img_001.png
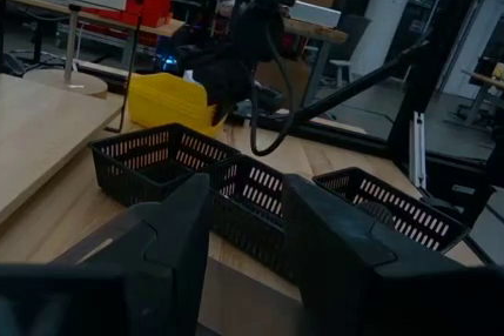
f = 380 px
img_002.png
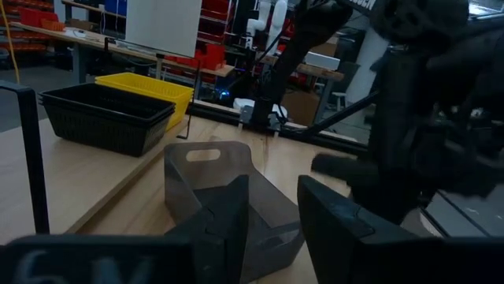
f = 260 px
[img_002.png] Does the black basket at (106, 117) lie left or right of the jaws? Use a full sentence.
To line up with the black basket at (106, 117), the gripper must shift left.
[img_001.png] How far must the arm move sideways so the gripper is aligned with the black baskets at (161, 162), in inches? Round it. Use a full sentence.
To line the gripper up with the black baskets at (161, 162), it needs to move 3 in left.
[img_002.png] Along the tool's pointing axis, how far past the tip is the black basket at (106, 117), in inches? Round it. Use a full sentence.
The forward distance from the fingertips along the approach axis to the black basket at (106, 117) is 9 in.
